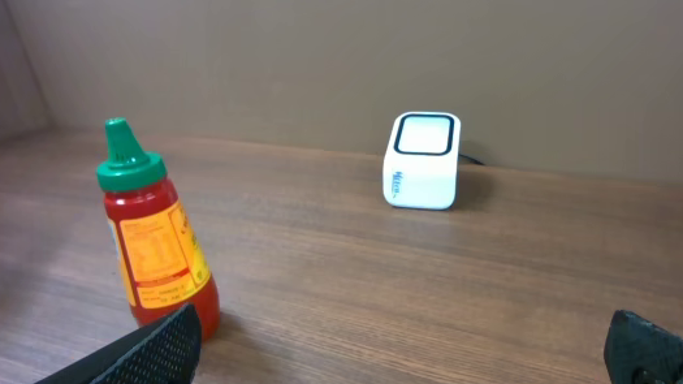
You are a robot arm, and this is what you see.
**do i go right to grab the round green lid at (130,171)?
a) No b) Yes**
a

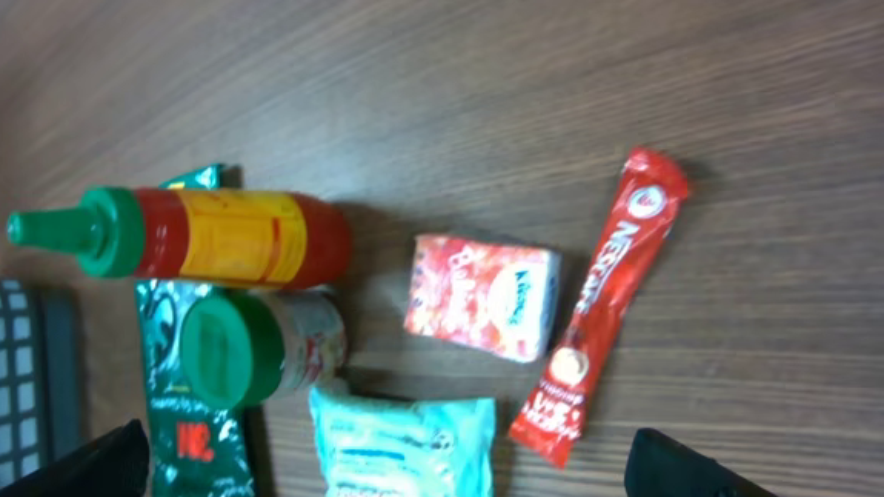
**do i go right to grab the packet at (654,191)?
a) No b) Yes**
b

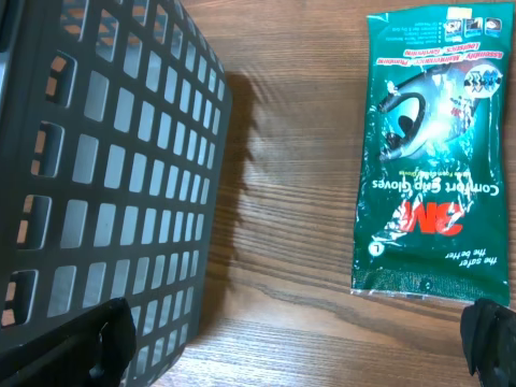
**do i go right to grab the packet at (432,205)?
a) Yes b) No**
a

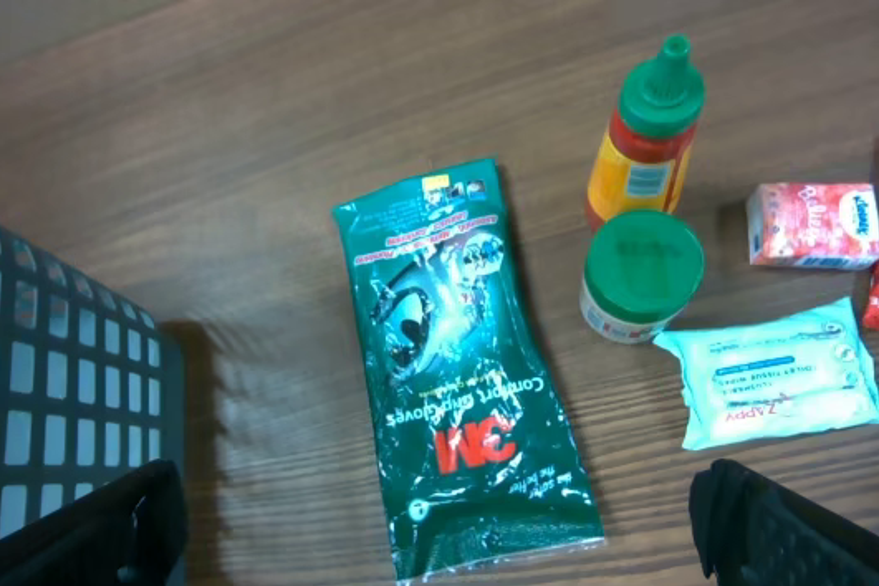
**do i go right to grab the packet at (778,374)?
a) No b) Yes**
b

